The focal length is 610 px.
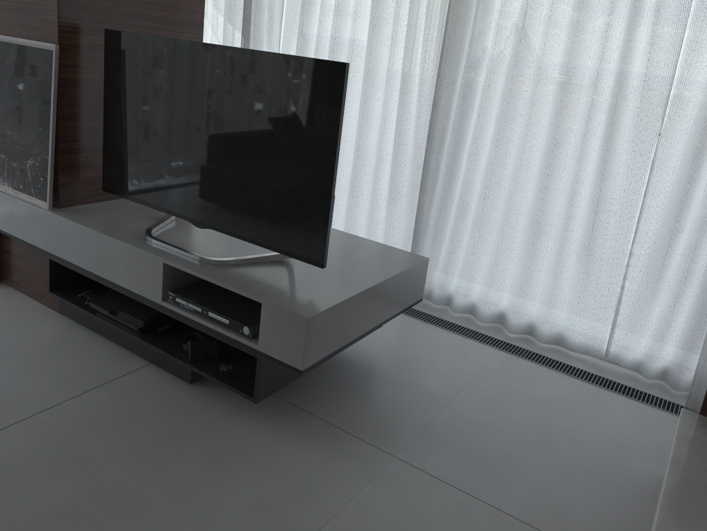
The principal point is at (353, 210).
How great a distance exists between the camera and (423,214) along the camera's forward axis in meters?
3.39

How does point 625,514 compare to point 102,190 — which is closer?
point 625,514

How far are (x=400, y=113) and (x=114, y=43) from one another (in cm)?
149

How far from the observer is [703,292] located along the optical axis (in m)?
2.70

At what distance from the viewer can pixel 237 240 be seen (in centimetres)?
256

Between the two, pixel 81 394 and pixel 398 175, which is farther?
pixel 398 175

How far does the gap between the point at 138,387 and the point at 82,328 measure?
22.4 inches

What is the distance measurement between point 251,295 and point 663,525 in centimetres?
144

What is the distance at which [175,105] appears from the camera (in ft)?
7.88

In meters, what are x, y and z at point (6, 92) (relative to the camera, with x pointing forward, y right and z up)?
(2.74, -1.56, 0.53)

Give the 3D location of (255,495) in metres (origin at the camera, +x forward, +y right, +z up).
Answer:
(1.85, -0.30, -0.86)

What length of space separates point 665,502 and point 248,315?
152 centimetres

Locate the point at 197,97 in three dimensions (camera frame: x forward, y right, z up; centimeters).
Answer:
(233, -60, 43)

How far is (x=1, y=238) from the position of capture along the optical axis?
2998 mm

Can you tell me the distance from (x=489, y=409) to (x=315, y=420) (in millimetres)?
726

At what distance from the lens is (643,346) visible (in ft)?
9.40

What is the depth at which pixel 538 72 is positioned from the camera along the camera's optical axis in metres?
2.91

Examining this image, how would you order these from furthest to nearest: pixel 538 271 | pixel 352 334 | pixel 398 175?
pixel 398 175, pixel 538 271, pixel 352 334

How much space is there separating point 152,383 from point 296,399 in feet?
1.83

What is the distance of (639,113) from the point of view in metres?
2.70

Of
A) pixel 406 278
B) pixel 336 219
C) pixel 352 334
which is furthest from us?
pixel 336 219

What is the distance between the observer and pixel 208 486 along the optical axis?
1865 millimetres

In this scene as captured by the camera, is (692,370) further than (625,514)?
Yes
